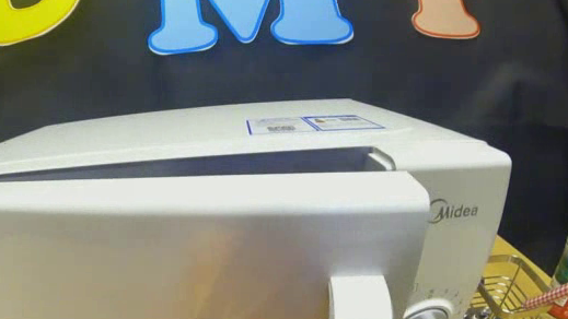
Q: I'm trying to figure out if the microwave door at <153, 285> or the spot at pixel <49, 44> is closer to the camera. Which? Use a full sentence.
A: The microwave door at <153, 285> and the spot at pixel <49, 44> differ in depth, and the closer of them is the microwave door at <153, 285>.
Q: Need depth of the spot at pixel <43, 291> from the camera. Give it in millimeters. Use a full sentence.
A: The distance from the camera to the spot at pixel <43, 291> is 121 mm.
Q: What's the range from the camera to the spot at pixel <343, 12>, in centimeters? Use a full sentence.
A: Relative to the camera, the spot at pixel <343, 12> sits at a depth of 56.9 cm.
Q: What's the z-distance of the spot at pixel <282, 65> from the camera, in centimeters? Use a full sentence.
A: The camera sees the spot at pixel <282, 65> at a depth of 58.1 cm.
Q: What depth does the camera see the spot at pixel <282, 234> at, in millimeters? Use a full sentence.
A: From where the picture was taken, the spot at pixel <282, 234> is about 110 mm away.
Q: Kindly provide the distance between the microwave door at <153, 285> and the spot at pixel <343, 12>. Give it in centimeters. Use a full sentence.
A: From the microwave door at <153, 285> to the spot at pixel <343, 12> it is 59.0 cm.
